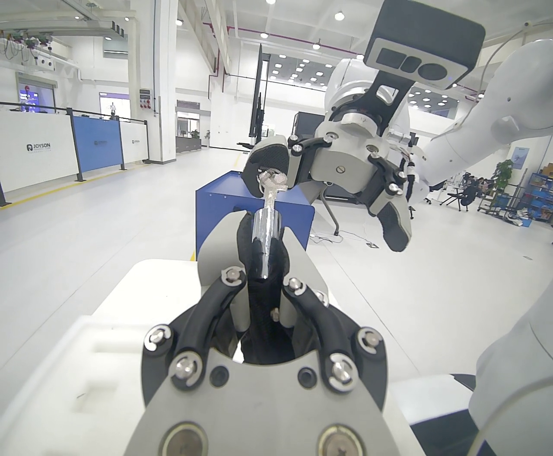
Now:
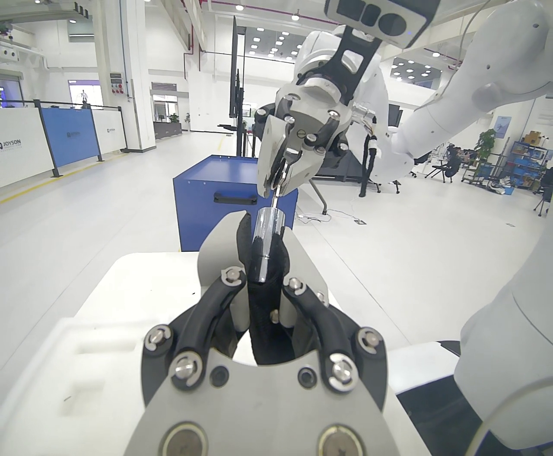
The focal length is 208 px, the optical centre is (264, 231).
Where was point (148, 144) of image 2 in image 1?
[169, 156]
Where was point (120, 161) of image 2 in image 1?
[141, 171]
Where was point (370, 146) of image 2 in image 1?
moved
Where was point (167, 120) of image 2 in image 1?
[189, 135]
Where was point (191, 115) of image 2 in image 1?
[211, 132]
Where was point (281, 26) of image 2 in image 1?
[302, 54]
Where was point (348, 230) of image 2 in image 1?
[360, 253]
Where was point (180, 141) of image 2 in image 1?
[199, 156]
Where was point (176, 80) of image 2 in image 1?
[200, 99]
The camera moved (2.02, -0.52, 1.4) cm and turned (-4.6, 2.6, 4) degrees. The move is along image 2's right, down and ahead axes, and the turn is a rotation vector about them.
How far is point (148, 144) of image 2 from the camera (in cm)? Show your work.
Same point in image 1: (169, 156)
Lens distortion: small
With the camera's turn undone = (169, 156) rotated by (4.6, -2.6, -4) degrees = (148, 142)
Shift in y = 142 - 144 = -2 px, too small to triangulate
Depth ≈ 550.5 cm
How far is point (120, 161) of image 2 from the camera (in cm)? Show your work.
Same point in image 1: (141, 171)
Lens distortion: small
With the camera's turn undone = (141, 171) rotated by (4.6, -2.6, -4) degrees = (120, 160)
Shift in y = 160 - 161 = -1 px, too small to triangulate
Depth ≈ 443.9 cm
